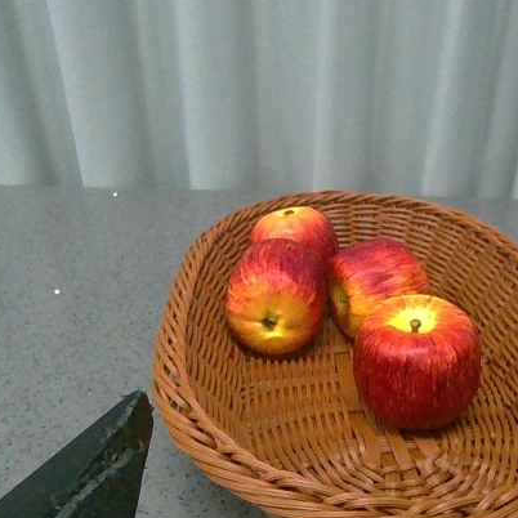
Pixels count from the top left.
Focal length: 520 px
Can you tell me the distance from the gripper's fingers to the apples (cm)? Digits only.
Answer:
14.9
